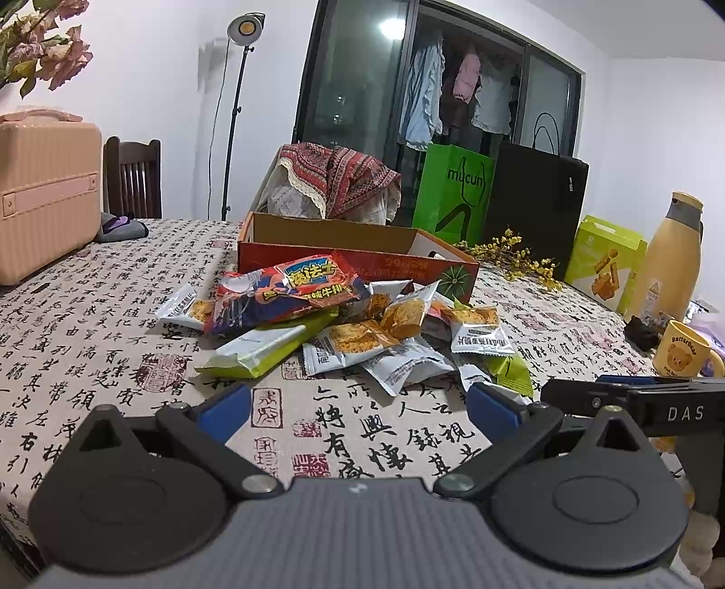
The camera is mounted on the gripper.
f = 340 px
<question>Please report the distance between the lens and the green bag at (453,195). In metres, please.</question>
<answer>0.779</answer>
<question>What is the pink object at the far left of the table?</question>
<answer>It is a pink suitcase-like case with a handle on top.</answer>
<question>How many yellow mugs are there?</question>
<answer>One yellow mug</answer>
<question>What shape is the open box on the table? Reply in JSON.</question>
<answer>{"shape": "rectangular"}</answer>
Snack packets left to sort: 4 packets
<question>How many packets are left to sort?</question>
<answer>There are 4 packets left to sort.</answer>
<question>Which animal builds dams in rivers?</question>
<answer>Beavers build dams in rivers.</answer>
